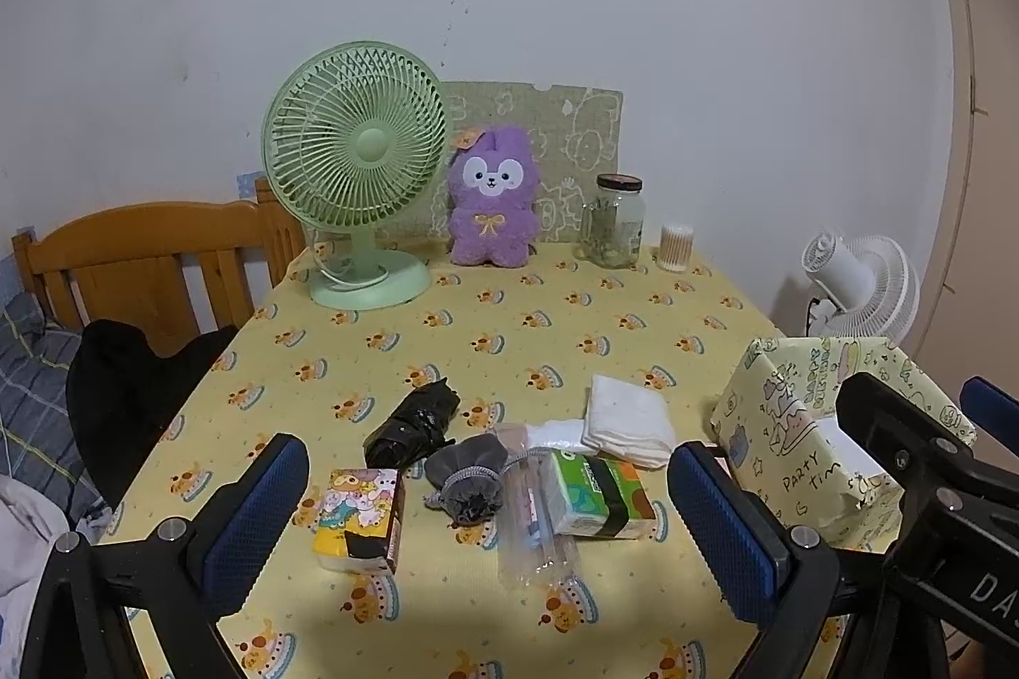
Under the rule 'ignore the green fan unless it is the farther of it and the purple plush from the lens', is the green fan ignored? yes
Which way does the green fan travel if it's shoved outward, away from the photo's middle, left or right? left
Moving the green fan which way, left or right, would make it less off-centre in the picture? right
